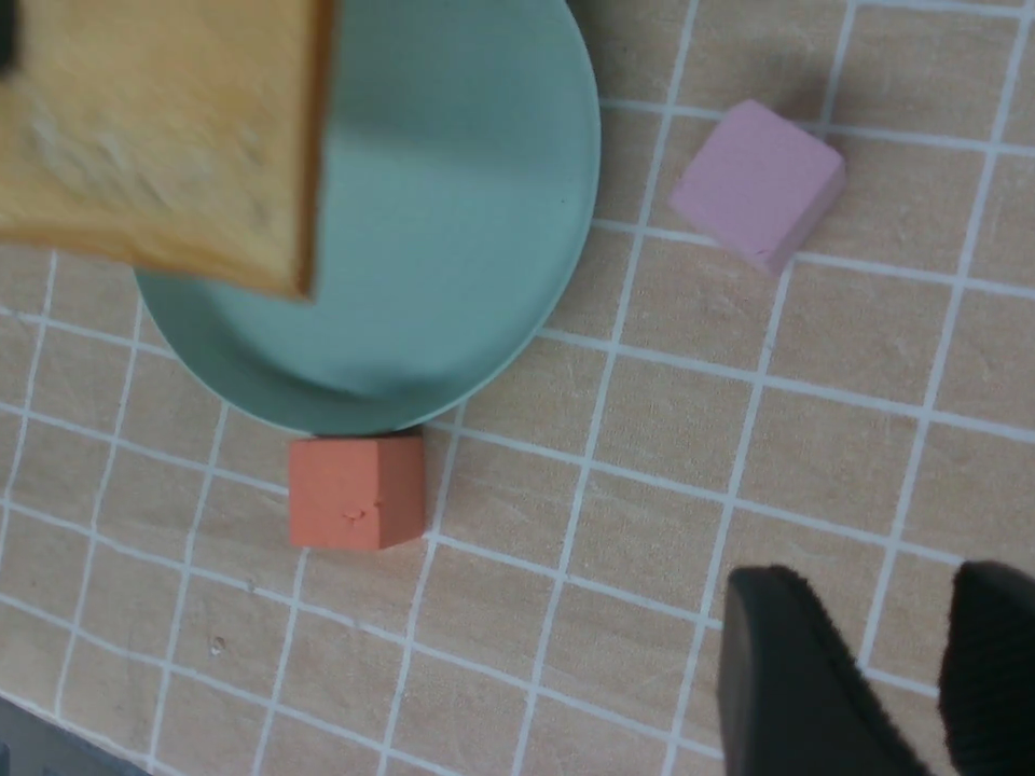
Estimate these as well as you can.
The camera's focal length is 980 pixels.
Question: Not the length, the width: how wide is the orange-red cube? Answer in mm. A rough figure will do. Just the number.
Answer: 48

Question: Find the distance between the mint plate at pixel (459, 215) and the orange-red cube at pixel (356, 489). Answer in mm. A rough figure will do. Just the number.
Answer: 103

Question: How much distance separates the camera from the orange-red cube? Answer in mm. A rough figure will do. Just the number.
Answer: 319

